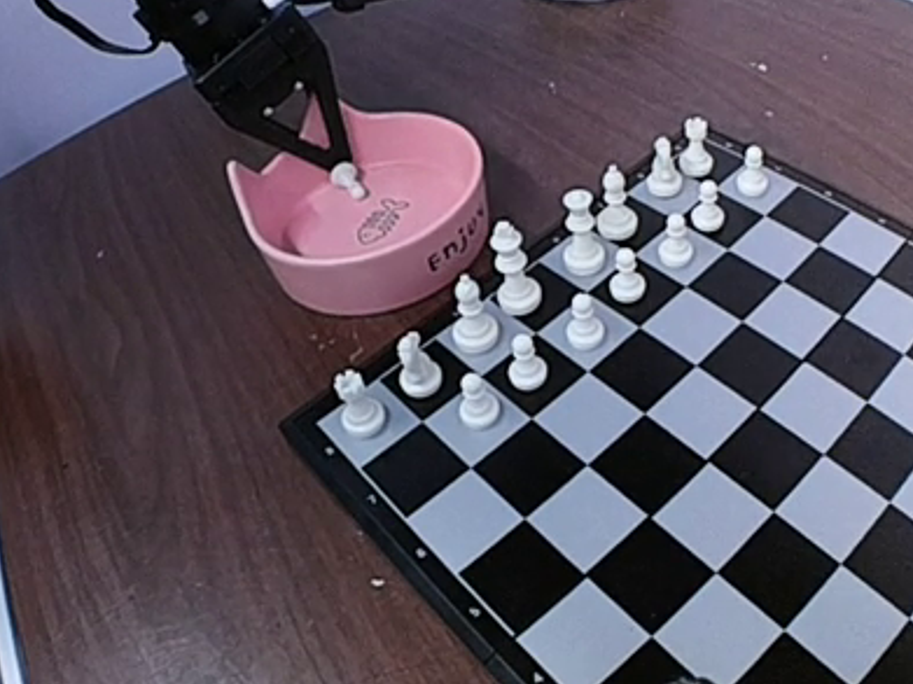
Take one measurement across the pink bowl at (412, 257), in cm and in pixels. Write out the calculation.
Real size ≈ 12.4 cm
Edges: (266, 261), (482, 151)
Size in the image = √((482 - 266)² + (261 - 151)²) = 242 px
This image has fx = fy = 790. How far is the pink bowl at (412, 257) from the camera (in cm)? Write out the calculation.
Distance = focal length × real size / size in the image = 790 × 12.4 / 242 = 40.5 cm
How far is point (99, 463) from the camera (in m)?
0.37
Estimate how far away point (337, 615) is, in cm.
28.7
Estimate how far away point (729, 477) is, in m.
0.26
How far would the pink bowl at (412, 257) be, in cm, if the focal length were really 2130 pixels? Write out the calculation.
Distance = focal length × real size / size in the image = 2130 × 12.4 / 242 = 109.1 cm
